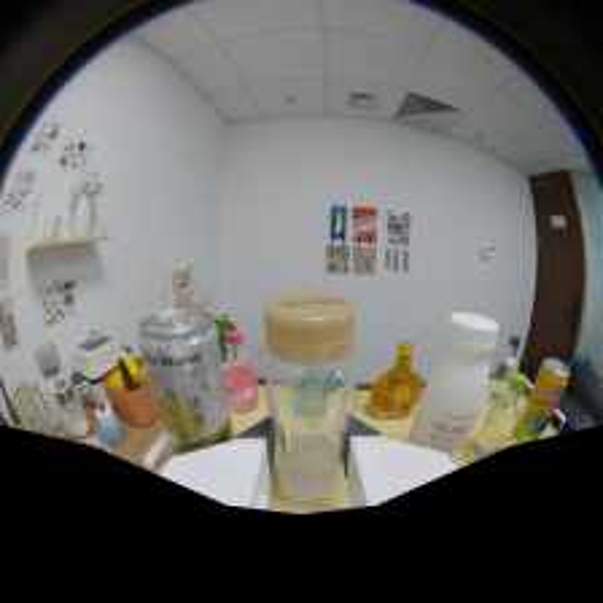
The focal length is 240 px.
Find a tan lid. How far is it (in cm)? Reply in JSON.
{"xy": [305, 327], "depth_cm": 7.5}
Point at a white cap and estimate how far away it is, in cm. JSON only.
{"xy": [475, 335], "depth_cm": 11.2}
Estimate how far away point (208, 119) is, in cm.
132.8
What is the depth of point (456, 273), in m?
1.803
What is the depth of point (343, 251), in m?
1.876
